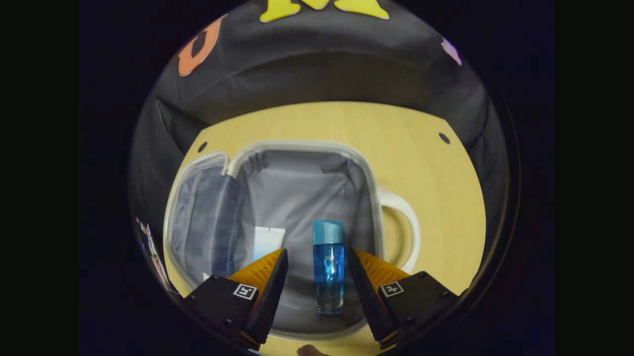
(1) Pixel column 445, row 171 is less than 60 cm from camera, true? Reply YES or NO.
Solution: YES.
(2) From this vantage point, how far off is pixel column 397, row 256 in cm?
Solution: 20.8 cm.
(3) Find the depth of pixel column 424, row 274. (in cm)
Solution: 7.2 cm.
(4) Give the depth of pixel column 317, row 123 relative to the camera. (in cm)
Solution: 37.7 cm.
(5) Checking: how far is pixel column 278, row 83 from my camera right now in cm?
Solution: 39.5 cm.
